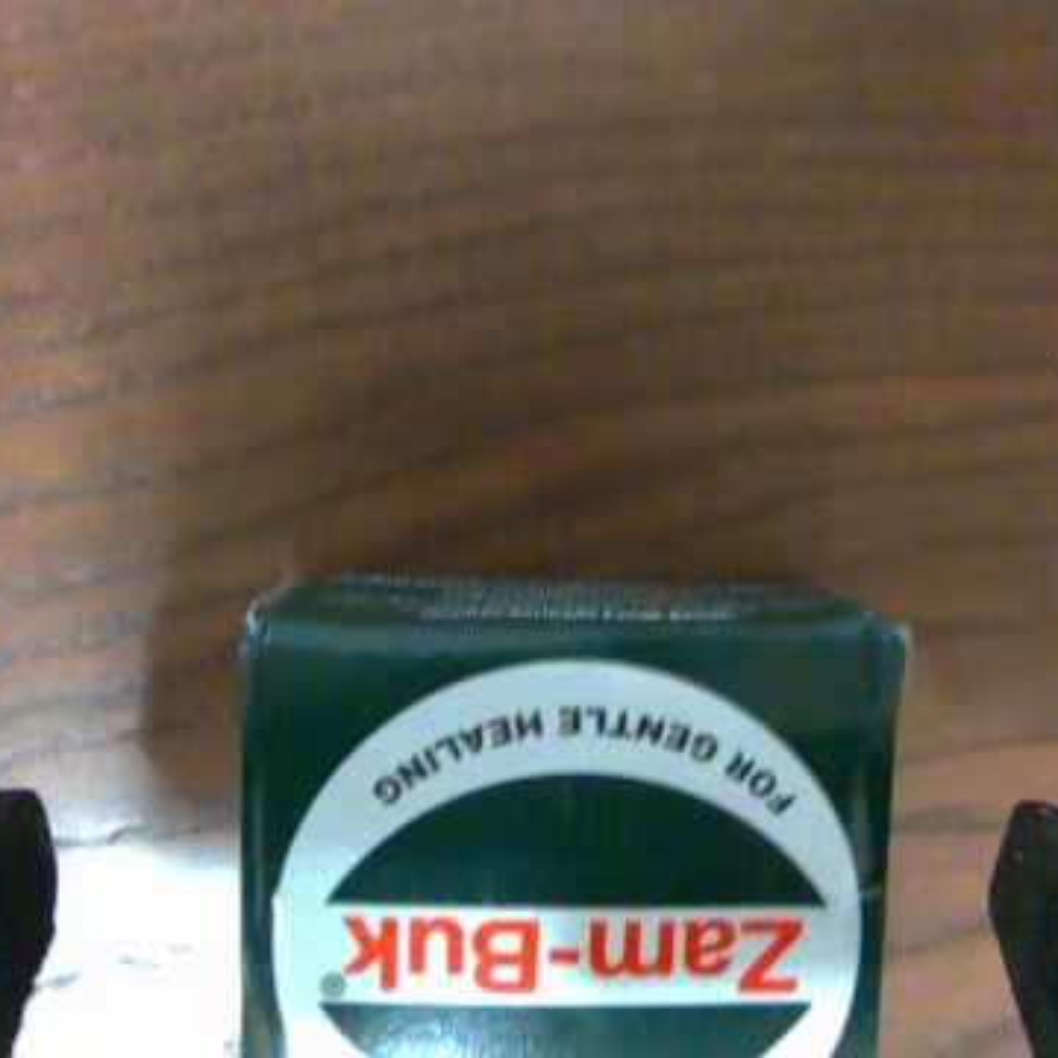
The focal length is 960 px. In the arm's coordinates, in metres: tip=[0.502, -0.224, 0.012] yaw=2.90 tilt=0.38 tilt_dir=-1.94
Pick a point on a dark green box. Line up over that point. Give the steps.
Dark green box: at (571, 765)
Where the gripper would land: (518, 875)
Gap right in the image ≈ 0.004 m
Gap up in the image ≈ 0.013 m
Image right, in the arm's axes = (cos(yaw), sin(yaw)) = (cos(2.90), sin(2.90)) = (-0.971, 0.239)
Image up, in the arm's axes = (-sin(yaw), cos(yaw)) = (-0.239, -0.971)
Move = gap right * image right + gap up * image up = 0.004 * (-0.971, 0.239) + 0.013 * (-0.239, -0.971) = (-0.007, -0.012) m
New position = tip + move = (0.502, -0.224) + (-0.007, -0.012) = (0.495, -0.236) m
Distance to move = sqrt((-0.007)^2 + (-0.012)^2) = 0.014 m
Lined up before moving (within 0.02 m)? 0.014 < 0.02, so yes
